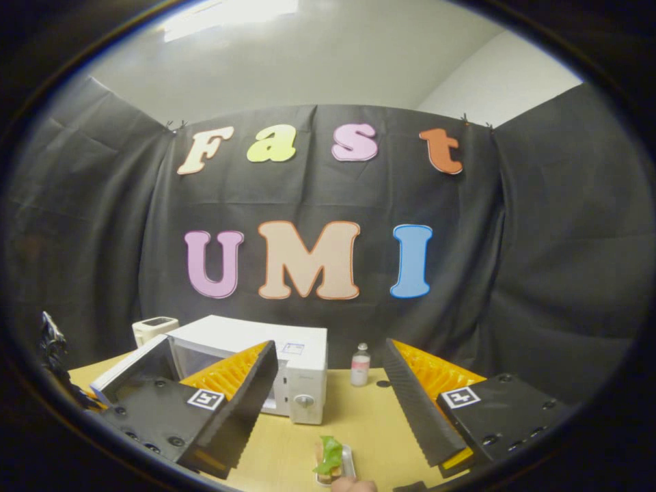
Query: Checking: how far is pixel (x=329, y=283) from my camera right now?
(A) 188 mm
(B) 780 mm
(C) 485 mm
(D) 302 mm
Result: B
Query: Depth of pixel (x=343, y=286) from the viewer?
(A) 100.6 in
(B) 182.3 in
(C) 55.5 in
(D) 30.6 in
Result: D
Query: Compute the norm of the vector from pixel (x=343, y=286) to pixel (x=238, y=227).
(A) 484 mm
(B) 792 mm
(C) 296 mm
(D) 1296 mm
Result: A
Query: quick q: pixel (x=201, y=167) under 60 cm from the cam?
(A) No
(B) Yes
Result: A
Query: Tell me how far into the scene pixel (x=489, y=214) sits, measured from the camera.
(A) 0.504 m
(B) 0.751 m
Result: B
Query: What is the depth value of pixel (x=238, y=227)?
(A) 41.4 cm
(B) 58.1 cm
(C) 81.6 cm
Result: C
